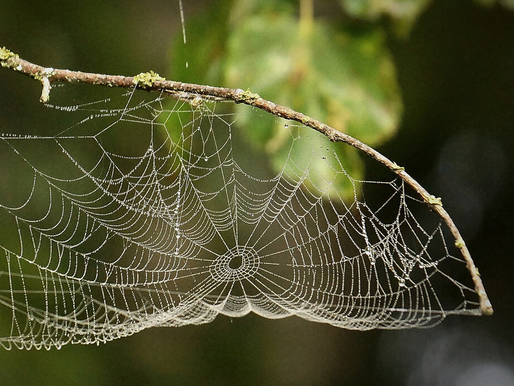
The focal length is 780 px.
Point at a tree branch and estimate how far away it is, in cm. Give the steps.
Position in the image: (271, 110)
Edges: (6, 60), (476, 268)
Apparent span = sqrt((476 - 6)^2 + (268 - 60)^2) = 514 px
Physical span: about 22.2 cm
Distance from the camera = focal length * physical span / apparent span = 780 * 22.2 / 514 = 33.7 cm
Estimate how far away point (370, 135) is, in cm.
44.6
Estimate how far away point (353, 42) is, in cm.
46.9
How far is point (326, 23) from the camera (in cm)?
47.2
